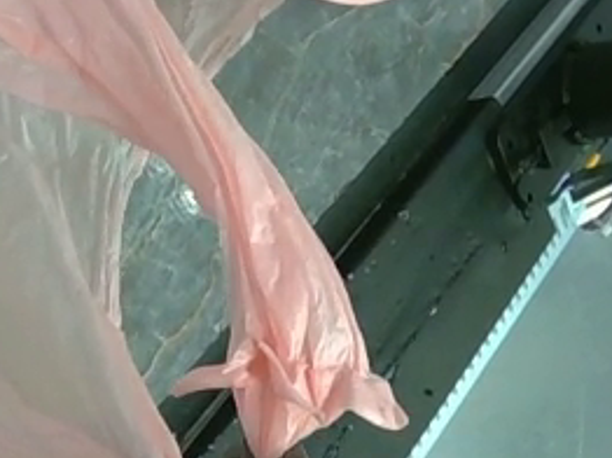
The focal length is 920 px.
Prompt: What's the depth of pixel [157, 244] in this frame? Roughly is fine.
Response: 399 mm

Prompt: Tell me how far it is between pixel [253, 75] and pixel [157, 244]. Roughly is fine.
Response: 96 mm

Prompt: Compute the depth of pixel [332, 414] in camera coordinates. Roughly is fine.
Response: 133 mm

Prompt: how far apart pixel [484, 365] and pixel [596, 375]
Roughly is fine.
Response: 153 mm

Prompt: Now determine: pixel [253, 75] or pixel [262, 379], which is farther from the camera?
Response: pixel [253, 75]

Prompt: Which of the two, pixel [314, 354] or pixel [596, 375], is further from the camera?
Response: pixel [596, 375]

Prompt: Pixel [484, 365] is less than 310 mm from camera, true?
Response: no

